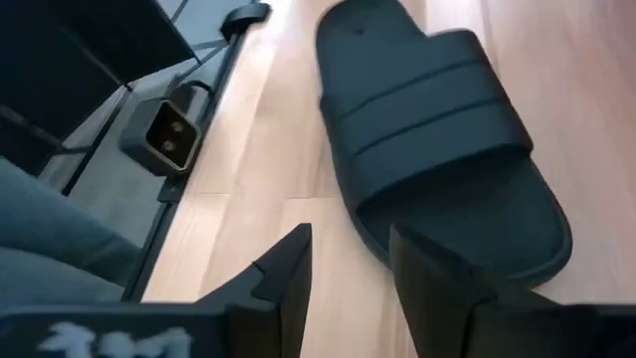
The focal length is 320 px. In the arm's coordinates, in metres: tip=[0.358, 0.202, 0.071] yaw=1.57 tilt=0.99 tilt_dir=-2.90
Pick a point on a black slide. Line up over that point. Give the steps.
Black slide: at (438, 173)
Where the gripper would land: (389, 293)
Gap right in the picture ~ 0.035 m
Gap up in the picture ~ 0.043 m
Picture right, in the arm's axes = (cos(yaw), sin(yaw)) = (cos(1.57), sin(1.57)) = (0.001, 1.000)
Picture up, in the arm's axes = (-sin(yaw), cos(yaw)) = (-1.000, 0.001)
Move = gap right * picture right + gap up * picture up = 0.035 * (0.001, 1.000) + 0.043 * (-1.000, 0.001) = (-0.043, 0.035) m
Target = tip + move = (0.358, 0.202) + (-0.043, 0.035) = (0.315, 0.237) m
Distance to move = sqrt((-0.043)**2 + 0.035**2) = 0.055 m
Lined up before the move (within 0.02 m)? 0.055 >= 0.02, so no
